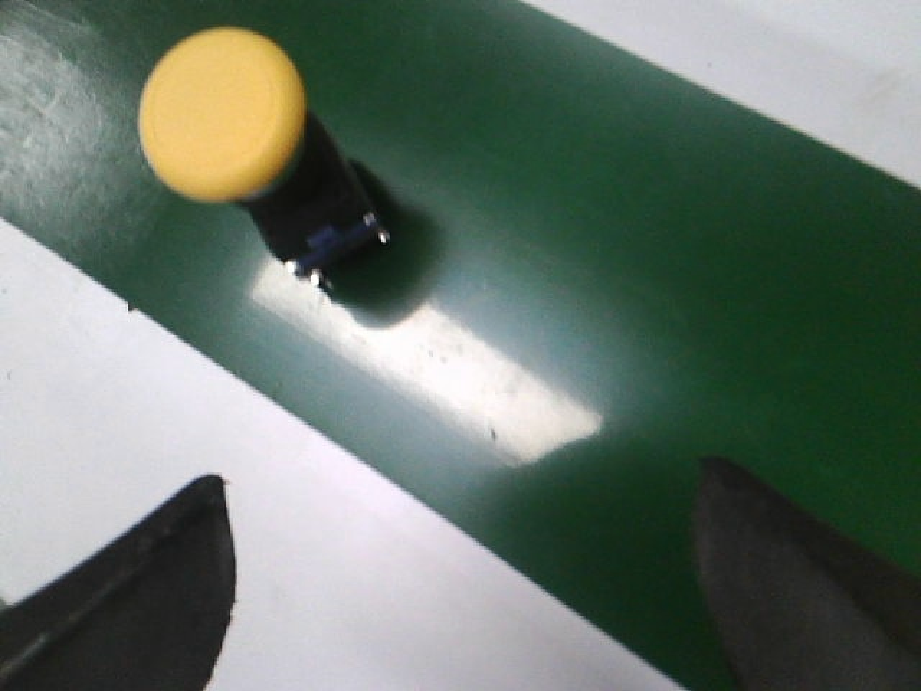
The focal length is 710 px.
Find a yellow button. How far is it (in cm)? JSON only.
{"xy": [222, 115], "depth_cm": 13.7}
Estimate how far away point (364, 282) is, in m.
0.223
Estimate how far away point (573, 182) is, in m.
0.216
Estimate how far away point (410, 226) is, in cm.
22.3
